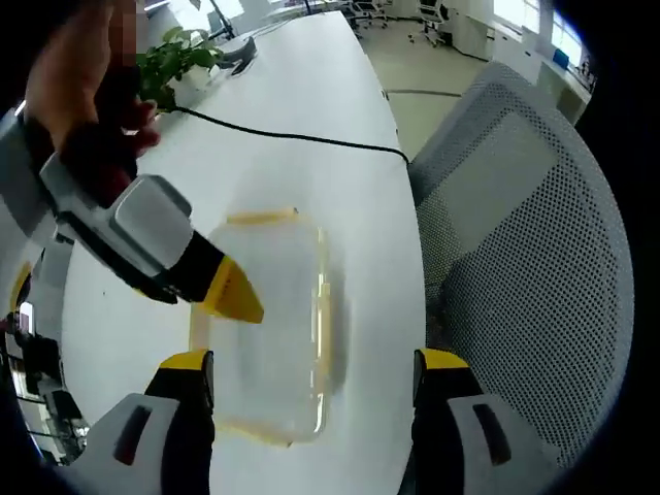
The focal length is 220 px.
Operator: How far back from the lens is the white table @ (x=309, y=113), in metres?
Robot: 0.328 m
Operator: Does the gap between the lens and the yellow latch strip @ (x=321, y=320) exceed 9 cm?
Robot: yes
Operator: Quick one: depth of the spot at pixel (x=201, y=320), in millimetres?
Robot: 239 mm
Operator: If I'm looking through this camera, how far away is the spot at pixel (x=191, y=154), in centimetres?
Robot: 38.5 cm
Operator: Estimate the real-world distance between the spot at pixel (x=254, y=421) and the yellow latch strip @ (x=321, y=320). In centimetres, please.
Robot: 15.1 cm
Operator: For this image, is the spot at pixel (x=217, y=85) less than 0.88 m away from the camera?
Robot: yes
